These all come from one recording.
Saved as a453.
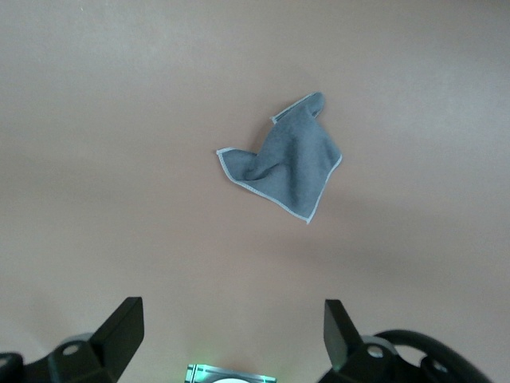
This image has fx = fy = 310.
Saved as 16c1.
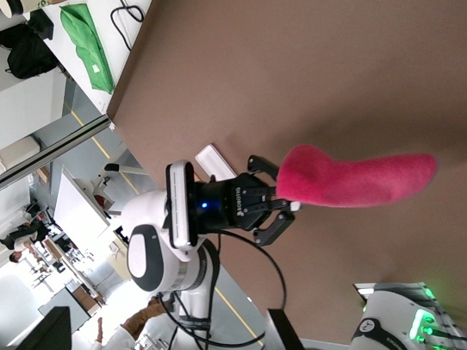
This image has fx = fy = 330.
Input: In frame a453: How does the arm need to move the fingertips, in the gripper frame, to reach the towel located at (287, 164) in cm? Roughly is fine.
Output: right 7 centimeters, up 6 centimeters, forward 37 centimeters
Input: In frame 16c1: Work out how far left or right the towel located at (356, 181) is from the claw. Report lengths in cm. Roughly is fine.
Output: right 23 centimeters
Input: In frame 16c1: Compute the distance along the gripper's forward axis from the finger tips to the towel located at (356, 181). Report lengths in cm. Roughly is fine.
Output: about 28 centimeters
